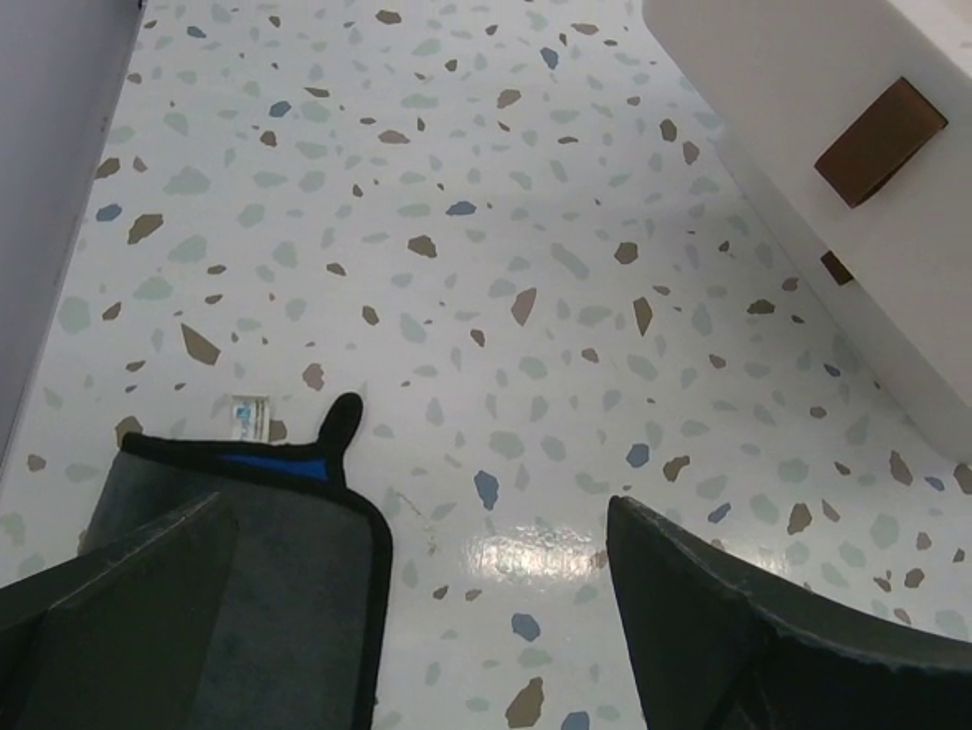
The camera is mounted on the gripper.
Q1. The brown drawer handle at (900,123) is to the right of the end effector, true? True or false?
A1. True.

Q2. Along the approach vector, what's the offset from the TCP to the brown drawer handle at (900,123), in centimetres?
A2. Something like 11.2 cm.

